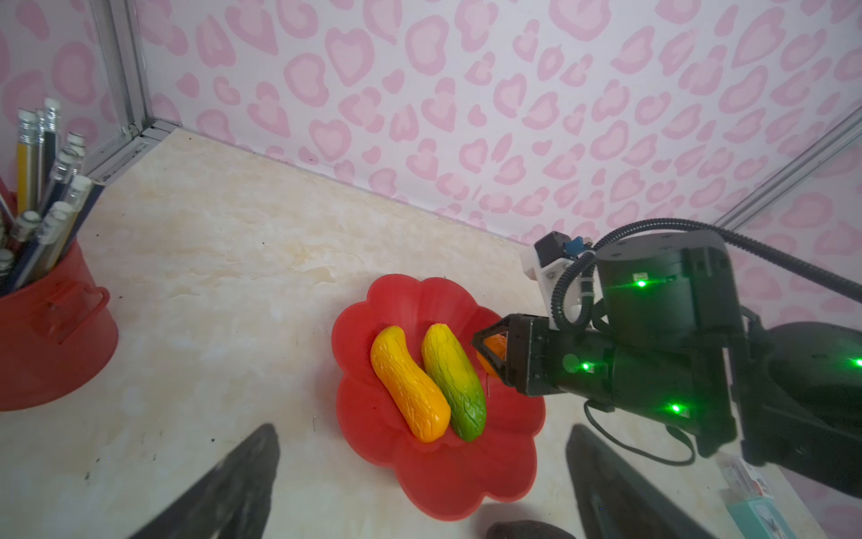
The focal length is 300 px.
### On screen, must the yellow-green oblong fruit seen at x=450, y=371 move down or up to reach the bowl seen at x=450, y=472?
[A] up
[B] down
B

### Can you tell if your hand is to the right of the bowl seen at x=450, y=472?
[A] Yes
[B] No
B

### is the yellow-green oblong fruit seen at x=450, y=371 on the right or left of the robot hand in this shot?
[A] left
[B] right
B

